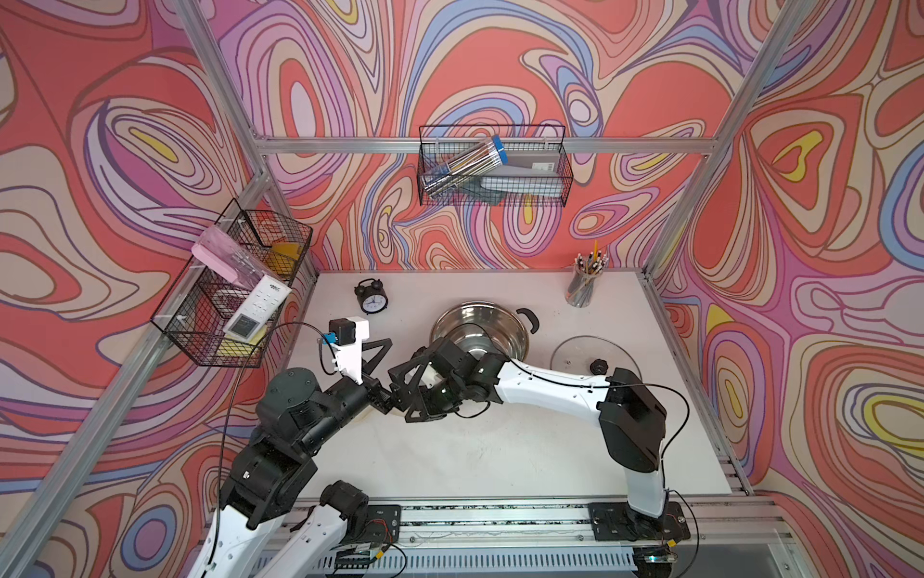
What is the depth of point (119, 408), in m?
0.545
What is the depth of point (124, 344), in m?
0.591
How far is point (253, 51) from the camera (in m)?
0.763
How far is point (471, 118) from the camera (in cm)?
88.5
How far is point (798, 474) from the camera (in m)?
0.711
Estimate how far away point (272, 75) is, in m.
0.801
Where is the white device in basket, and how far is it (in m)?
(255, 314), 0.704 m
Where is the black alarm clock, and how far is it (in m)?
(372, 299), 1.082 m
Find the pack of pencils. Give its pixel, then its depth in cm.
(488, 155), 78.8 cm
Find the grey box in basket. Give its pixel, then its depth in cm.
(526, 173), 89.4 cm
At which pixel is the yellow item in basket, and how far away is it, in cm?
(284, 256), 78.9 cm
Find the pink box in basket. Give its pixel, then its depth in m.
(227, 254), 0.729 m
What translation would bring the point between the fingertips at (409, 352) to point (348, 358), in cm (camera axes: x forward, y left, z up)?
-9.7, 7.1, 0.4
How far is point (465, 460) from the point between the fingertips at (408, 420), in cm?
17.8
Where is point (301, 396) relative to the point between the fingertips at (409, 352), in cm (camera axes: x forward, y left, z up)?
-17.9, 9.9, -2.7
